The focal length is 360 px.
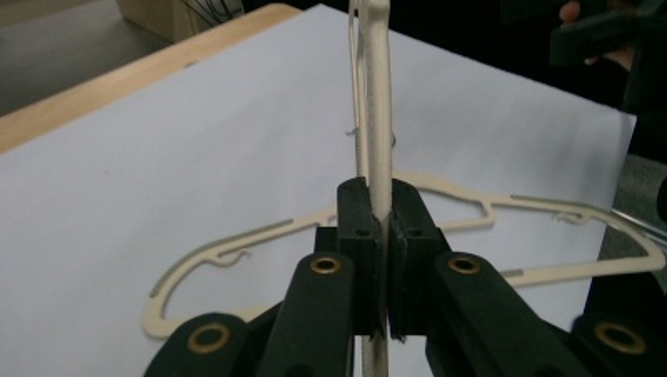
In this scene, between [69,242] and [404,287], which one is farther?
[69,242]

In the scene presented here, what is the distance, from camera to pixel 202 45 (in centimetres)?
54.5

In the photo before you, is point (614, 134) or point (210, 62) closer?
point (614, 134)

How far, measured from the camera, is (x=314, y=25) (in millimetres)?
564

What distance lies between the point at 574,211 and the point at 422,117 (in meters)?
0.182

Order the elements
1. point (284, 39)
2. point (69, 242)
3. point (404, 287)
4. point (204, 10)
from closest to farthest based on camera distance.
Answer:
1. point (404, 287)
2. point (69, 242)
3. point (284, 39)
4. point (204, 10)

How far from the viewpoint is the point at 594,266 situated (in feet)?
0.957

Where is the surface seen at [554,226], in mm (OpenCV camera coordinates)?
(198, 34, 321)

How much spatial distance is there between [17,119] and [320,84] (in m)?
0.353

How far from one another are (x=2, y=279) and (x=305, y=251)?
0.732ft

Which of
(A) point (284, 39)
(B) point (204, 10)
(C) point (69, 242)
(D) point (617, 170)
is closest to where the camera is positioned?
(C) point (69, 242)

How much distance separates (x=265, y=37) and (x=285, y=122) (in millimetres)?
203

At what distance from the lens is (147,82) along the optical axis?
476 mm

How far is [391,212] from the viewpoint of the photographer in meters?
0.091

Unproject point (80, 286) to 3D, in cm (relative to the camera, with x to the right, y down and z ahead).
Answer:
(-18.6, 7.2, 26.6)

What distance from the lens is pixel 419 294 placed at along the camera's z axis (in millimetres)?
81

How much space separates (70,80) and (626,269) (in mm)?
1825

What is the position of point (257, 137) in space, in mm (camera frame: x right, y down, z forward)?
(-80, -54, 385)

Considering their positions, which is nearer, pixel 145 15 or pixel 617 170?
pixel 617 170

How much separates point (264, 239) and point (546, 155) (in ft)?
1.005

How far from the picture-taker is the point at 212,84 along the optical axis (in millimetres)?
447

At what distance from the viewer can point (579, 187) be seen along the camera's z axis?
352 mm

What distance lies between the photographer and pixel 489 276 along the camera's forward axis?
6.9cm
